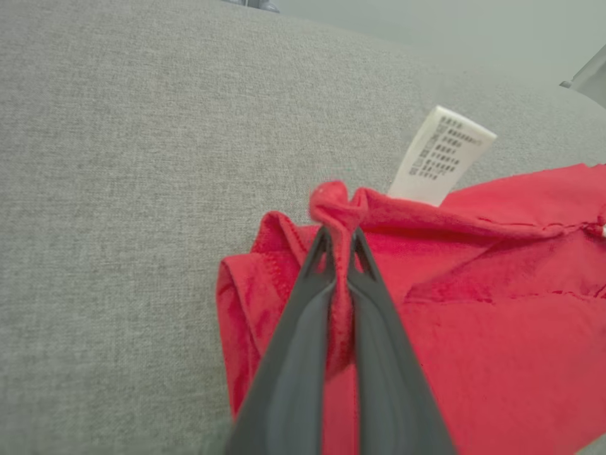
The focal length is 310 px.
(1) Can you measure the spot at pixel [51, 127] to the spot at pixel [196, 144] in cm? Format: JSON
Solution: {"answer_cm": 6.7}
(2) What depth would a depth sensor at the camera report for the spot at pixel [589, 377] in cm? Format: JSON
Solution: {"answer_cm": 15.1}
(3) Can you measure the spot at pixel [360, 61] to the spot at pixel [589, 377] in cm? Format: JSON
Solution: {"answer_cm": 27.6}
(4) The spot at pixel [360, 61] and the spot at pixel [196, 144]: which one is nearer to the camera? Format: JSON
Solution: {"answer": "spot at pixel [196, 144]"}
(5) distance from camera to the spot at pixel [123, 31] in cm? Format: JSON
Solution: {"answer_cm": 20.5}
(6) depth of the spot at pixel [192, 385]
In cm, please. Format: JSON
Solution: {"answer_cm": 11.7}
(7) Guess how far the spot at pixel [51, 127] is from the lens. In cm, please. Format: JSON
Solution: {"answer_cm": 15.4}
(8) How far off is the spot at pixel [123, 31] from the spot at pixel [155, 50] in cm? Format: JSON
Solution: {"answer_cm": 2.8}
